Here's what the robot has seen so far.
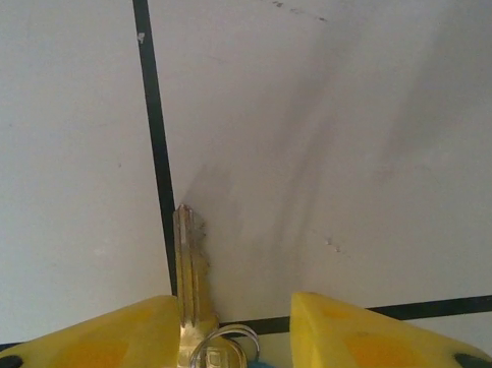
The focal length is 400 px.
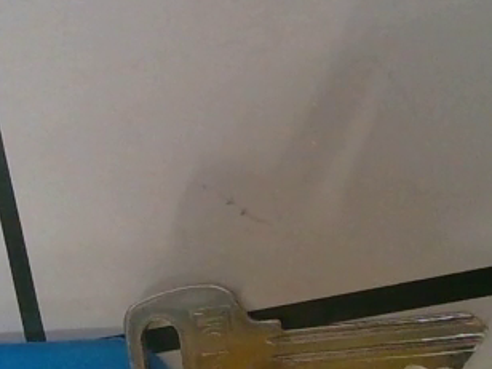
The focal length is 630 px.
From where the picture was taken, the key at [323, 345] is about 97 millimeters away.
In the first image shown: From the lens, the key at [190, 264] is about 103 millimeters away.
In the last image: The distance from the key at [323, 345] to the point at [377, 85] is 40 millimeters.
